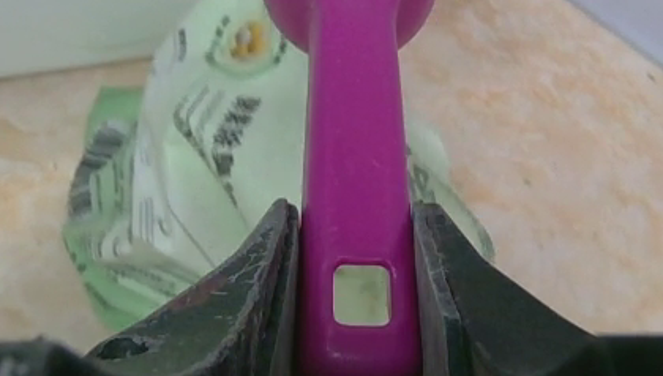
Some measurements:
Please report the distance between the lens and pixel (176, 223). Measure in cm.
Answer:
That's 31 cm.
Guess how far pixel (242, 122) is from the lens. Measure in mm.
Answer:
Depth: 290 mm.
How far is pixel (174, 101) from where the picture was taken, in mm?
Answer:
313 mm.
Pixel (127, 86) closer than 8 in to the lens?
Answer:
nope
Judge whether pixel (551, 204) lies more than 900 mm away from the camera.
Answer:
nope
